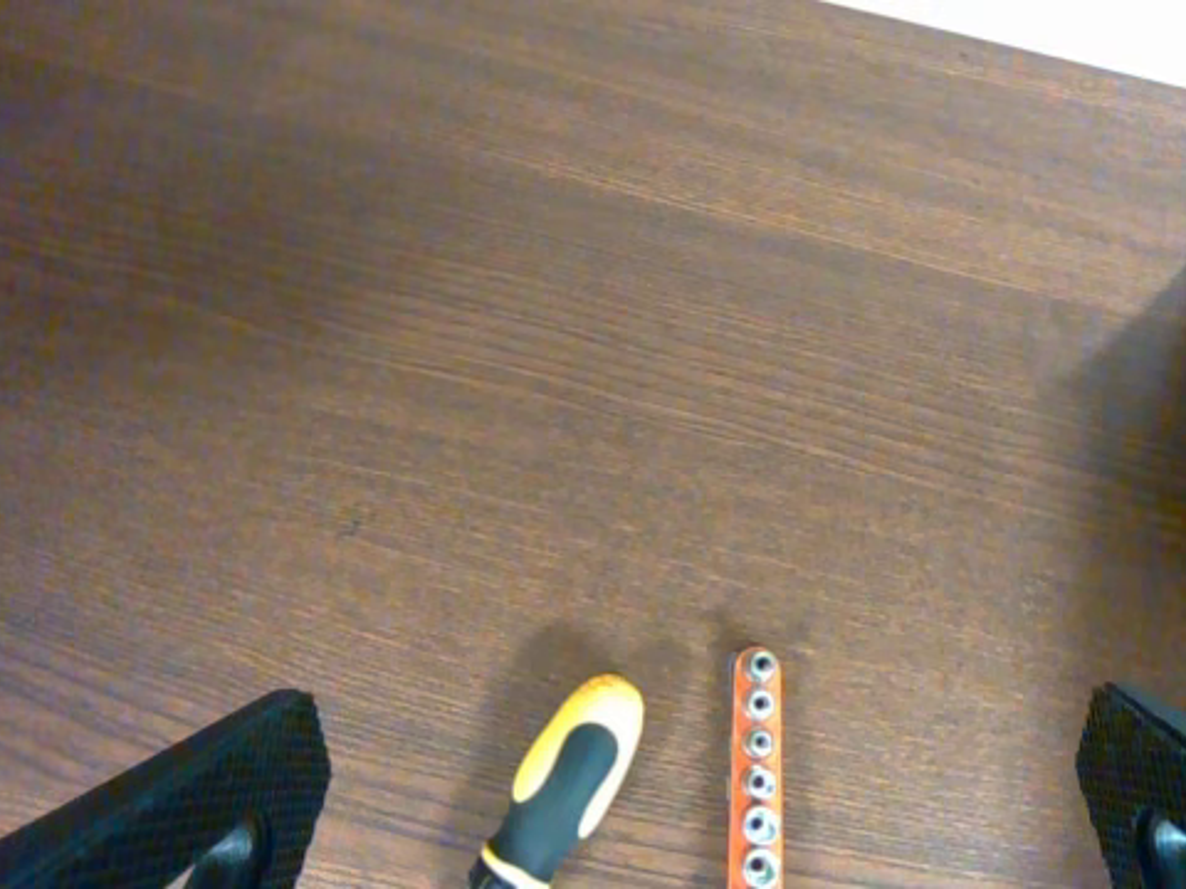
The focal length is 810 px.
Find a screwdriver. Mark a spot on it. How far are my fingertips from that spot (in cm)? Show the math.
Where the fingertips would meet: at (702, 730), depth ≈ 9.5 cm
Screwdriver: at (584, 749), depth ≈ 24.8 cm
Ahead = object depth − fingertip depth = 24.8 − 9.5 = 15.3 cm
Right of the fingertips ≈ -3.8 cm
Down from the fingertips ≈ 6.0 cm
Total distance = √(ahead² + right² + down²) = √(15.3² + (-3.8)² + 6.0²) = 16.9 cm
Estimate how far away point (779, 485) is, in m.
0.317
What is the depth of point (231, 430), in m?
0.305
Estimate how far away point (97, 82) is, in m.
0.358
